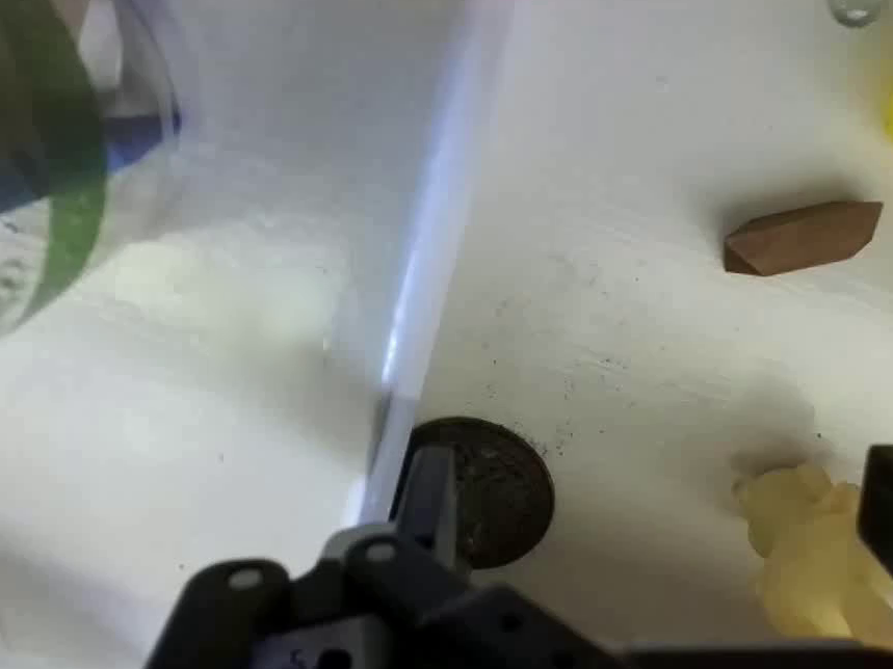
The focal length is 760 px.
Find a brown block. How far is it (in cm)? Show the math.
Location: (803, 238)
Opposite edges: (797, 208), (810, 267)
Apparent span = sqrt((810 - 797)**2 + (267 - 208)**2) = 60 px
Physical span ~ 2.6 cm
Depth = focal length * physical span / apparent span = 760 * 2.6 / 60 = 32.9 cm
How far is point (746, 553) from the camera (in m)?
0.411
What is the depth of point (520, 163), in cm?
33.7
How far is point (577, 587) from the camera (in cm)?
43.5
